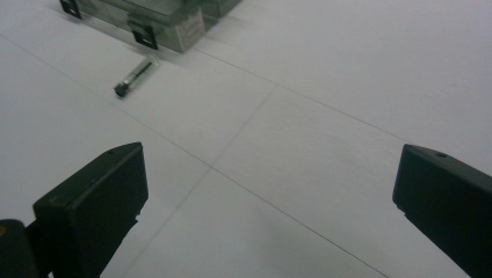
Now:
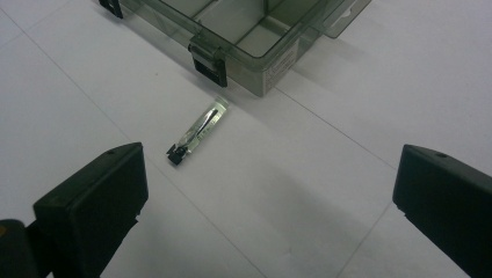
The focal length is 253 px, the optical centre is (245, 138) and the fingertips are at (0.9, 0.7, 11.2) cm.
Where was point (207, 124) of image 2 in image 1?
[144, 70]
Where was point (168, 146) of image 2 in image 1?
[115, 84]
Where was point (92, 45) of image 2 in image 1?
[57, 38]
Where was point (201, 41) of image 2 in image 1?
[134, 14]
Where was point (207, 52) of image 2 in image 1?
[138, 21]
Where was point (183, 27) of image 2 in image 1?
[121, 8]
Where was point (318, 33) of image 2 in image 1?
[217, 9]
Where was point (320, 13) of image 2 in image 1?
out of view
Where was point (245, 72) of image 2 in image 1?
[168, 35]
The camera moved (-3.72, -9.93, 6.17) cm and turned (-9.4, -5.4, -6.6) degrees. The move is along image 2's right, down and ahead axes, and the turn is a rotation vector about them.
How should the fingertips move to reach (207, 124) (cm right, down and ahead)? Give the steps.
In image 1: (144, 70)
Lens distortion: small
With the camera's turn undone = (144, 70) rotated by (9.4, 5.4, 6.6) degrees = (176, 16)
Parallax in y = 16 - 124 = -108 px
Pixels from centre = 16 - 138 = -122 px
Depth = (focal length * move down - pixels from centre * move ahead) / parallax = (253 * (-9.93) - (-122) * 6.17) / (-108) = (-2512.29 - (-752.74)) / (-108) = -1759.55 / (-108) = 16.3 cm
Right of the camera = (x - centre x) * depth / focal length = (207 - 245) * 16.3 / 253 = -2.4 cm
Down from the camera = (y - centre y) * depth / focal length = (124 - 138) * 16.3 / 253 = -0.9 cm
Offset = (right, down, depth) - fingertips = (-2.4, -0.9, 16.3) - (0.9, 0.7, 11.2) = (-3.3, -1.6, 5.1) cm
Between the fingers? no
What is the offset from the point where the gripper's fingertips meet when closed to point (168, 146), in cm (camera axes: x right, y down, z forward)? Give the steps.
In image 1: (115, 84)
Lens distortion: small
With the camera's turn undone = (115, 84) rotated by (9.4, 5.4, 6.6) degrees = (147, 28)
Parallax in y = 28 - 146 = -118 px
Pixels from centre = 28 - 138 = -110 px
Depth = (focal length * move down - pixels from centre * move ahead) / parallax = (253 * (-9.93) - (-110) * 6.17) / (-118) = (-2512.29 - (-678.7)) / (-118) = -1833.59 / (-118) = 15.5 cm
Right of the camera = (x - centre x) * depth / focal length = (168 - 245) * 15.5 / 253 = -4.7 cm
Down from the camera = (y - centre y) * depth / focal length = (146 - 138) * 15.5 / 253 = 0.5 cm
Offset = (right, down, depth) - fingertips = (-4.7, 0.5, 15.5) - (0.9, 0.7, 11.2) = (-5.6, -0.2, 4.3) cm
Between the fingers? no
